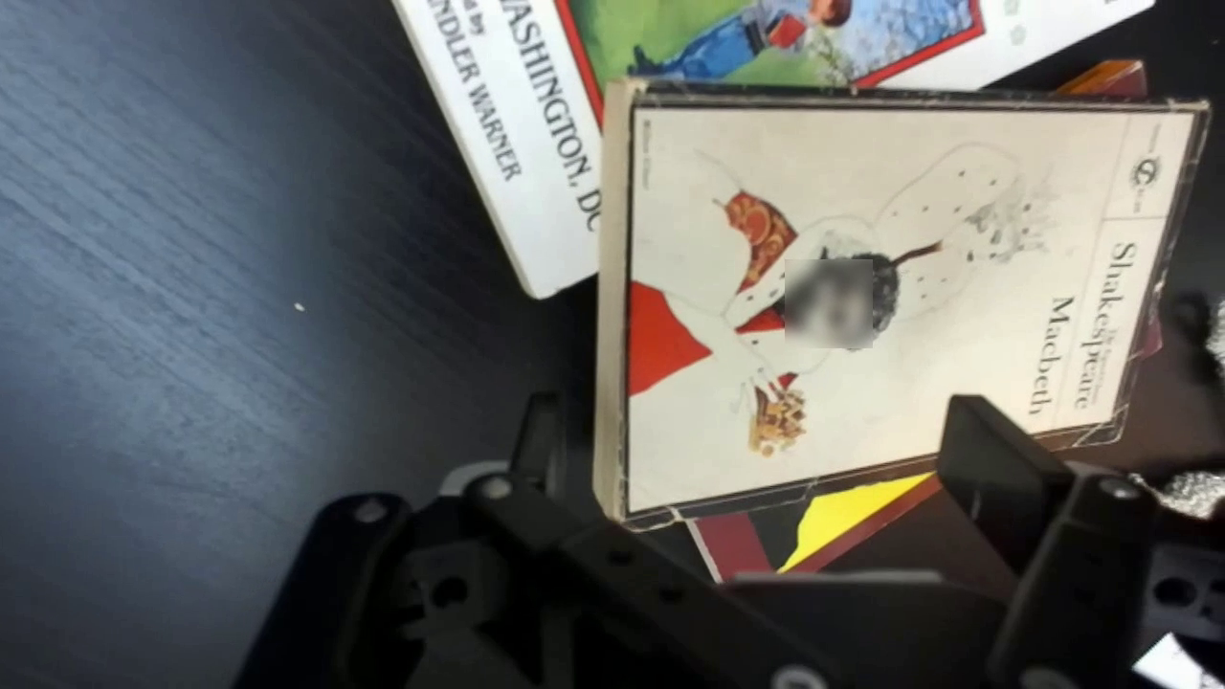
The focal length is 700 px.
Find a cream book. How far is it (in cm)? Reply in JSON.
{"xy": [886, 250], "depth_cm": 18.1}
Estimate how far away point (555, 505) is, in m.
0.110
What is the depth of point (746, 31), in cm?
16.5
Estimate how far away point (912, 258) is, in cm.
18.5
